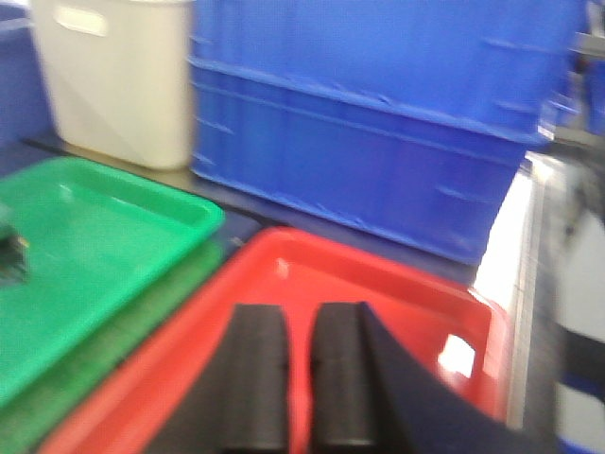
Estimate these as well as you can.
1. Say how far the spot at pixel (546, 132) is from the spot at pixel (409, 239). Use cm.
18.6 cm
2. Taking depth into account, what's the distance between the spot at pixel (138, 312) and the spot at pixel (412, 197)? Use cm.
31.8 cm
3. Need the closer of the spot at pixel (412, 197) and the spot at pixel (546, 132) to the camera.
the spot at pixel (546, 132)
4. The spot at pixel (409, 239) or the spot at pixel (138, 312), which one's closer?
the spot at pixel (138, 312)
